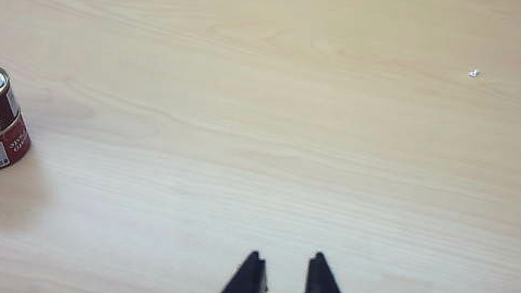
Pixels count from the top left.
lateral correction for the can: Left 10.4 in.
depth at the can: 16.0 in.
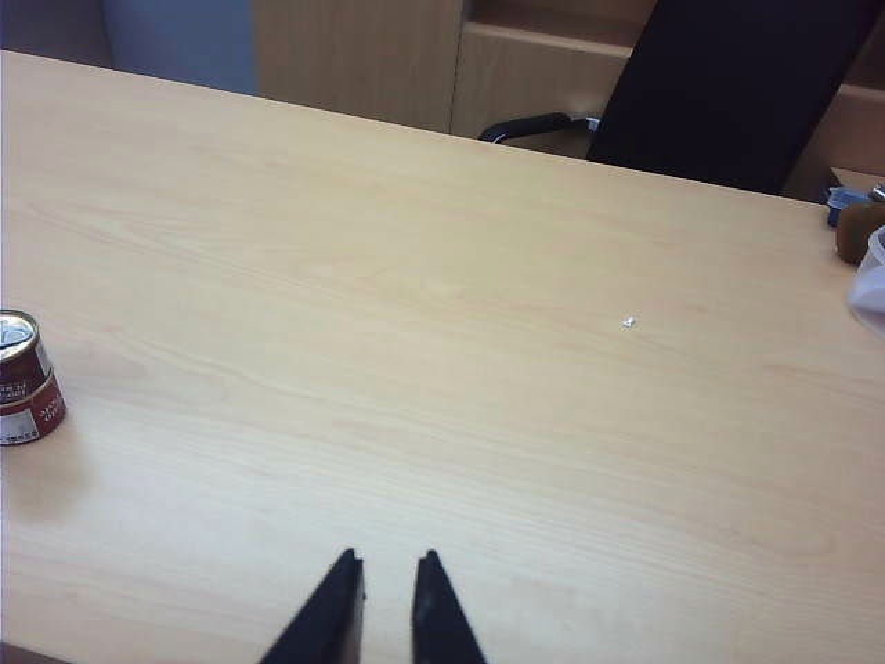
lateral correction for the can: Left 10.4 in.
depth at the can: 15.9 in.
